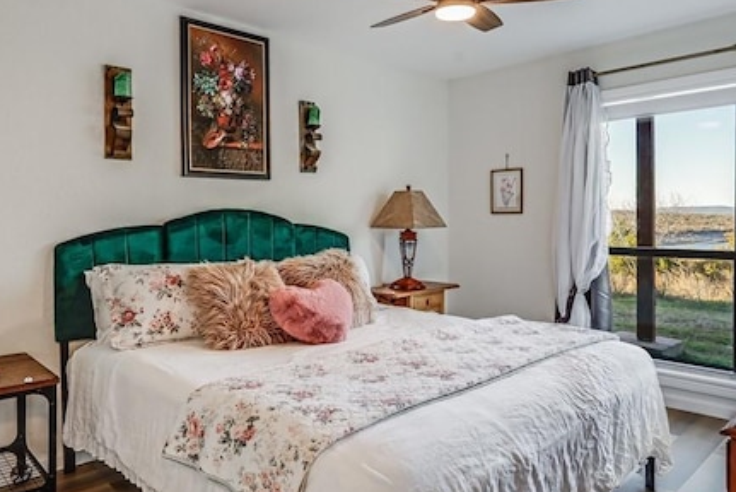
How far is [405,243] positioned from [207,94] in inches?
74.7

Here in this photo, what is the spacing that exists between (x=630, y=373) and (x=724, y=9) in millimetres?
2454

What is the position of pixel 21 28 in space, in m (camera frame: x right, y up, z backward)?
(-1.69, 1.06, -2.57)

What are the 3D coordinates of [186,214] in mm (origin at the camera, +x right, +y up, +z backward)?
(-1084, 191, -3239)

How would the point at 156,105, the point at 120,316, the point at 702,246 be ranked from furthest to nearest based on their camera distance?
1. the point at 702,246
2. the point at 156,105
3. the point at 120,316

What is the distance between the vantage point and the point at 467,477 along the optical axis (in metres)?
1.52

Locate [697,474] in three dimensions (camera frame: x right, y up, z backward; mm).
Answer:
(1618, -1120, -2875)

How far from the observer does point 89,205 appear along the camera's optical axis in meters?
2.84

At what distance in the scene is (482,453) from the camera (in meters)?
1.60

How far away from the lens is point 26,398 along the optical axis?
263 cm

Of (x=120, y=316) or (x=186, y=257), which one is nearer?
(x=120, y=316)

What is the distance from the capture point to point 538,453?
5.81 feet

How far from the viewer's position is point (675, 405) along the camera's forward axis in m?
3.87

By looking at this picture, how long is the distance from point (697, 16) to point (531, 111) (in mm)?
1247

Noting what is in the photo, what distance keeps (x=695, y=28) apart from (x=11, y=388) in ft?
14.0

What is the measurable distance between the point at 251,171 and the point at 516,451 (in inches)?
96.0

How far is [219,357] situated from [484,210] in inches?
121

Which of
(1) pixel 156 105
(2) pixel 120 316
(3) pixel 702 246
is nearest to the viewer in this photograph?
(2) pixel 120 316

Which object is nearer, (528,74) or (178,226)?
(178,226)

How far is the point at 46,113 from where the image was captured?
2.67 m

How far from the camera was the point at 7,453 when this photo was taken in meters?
2.59

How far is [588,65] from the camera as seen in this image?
412 centimetres
